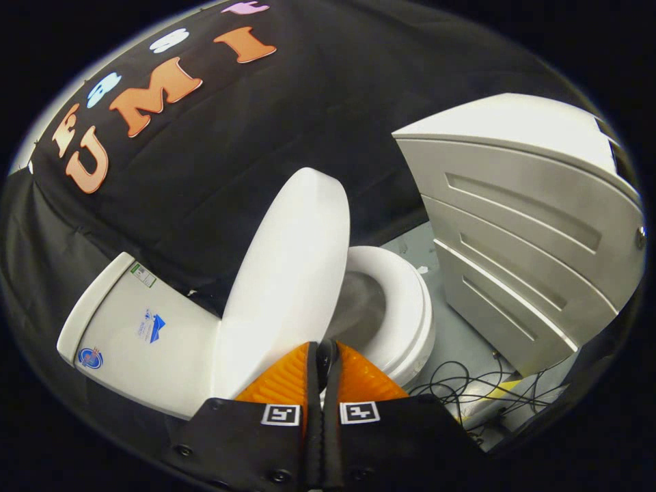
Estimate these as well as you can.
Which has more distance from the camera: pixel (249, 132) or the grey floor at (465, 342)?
The more distant is pixel (249, 132).
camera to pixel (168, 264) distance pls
I'd say 1.037m.
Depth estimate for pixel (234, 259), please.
1.128m or so.
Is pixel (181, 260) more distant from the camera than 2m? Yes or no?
no
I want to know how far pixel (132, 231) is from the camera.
0.849m, roughly.
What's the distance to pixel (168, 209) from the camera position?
Estimated at 0.857m.
